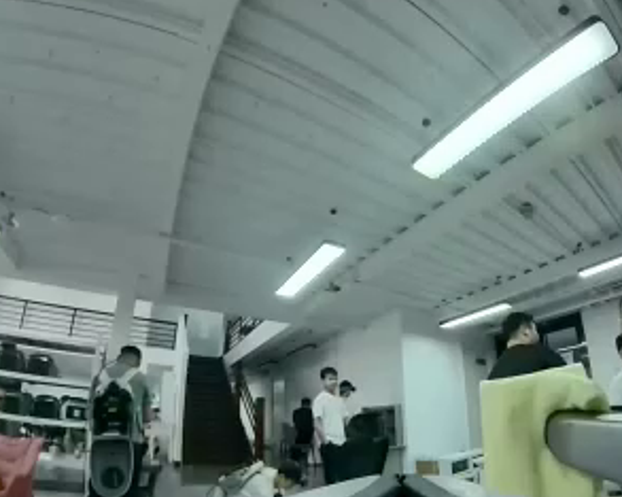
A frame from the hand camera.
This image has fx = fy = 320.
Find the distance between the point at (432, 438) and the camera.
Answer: 411 centimeters.
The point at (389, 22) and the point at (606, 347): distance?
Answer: 566 centimeters.
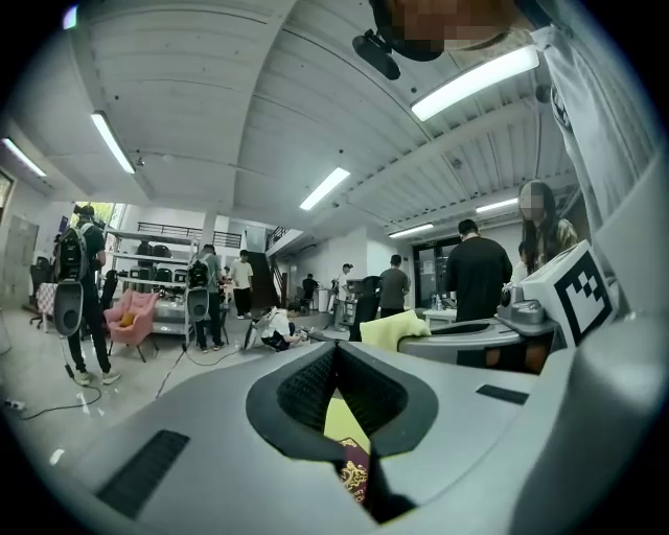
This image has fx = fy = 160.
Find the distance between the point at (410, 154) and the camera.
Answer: 190 centimeters.
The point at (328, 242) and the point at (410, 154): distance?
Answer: 382 centimeters.
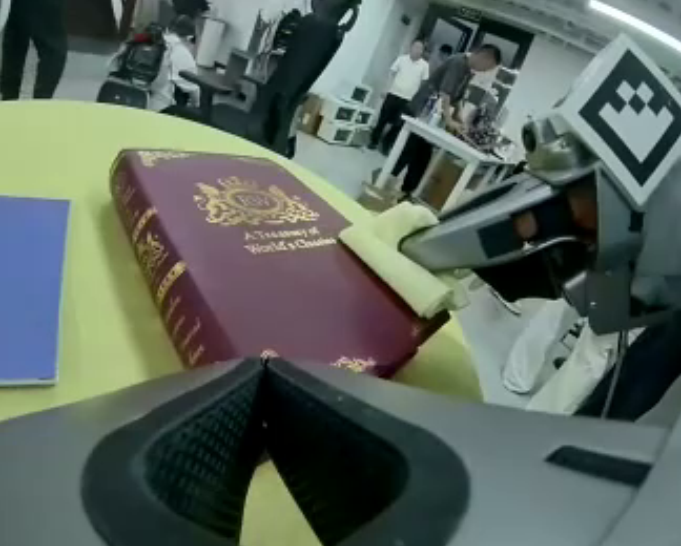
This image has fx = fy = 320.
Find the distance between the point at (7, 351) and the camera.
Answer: 9 centimeters.
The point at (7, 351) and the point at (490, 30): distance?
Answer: 647 centimeters.
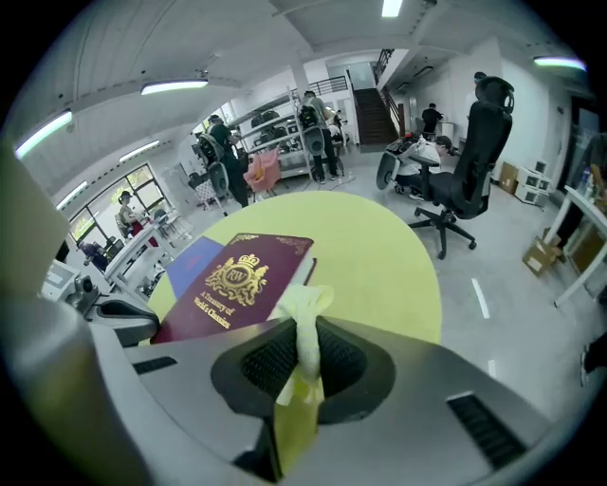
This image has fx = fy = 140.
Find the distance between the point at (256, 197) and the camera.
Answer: 304 centimeters.
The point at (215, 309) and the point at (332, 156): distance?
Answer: 310 centimeters.
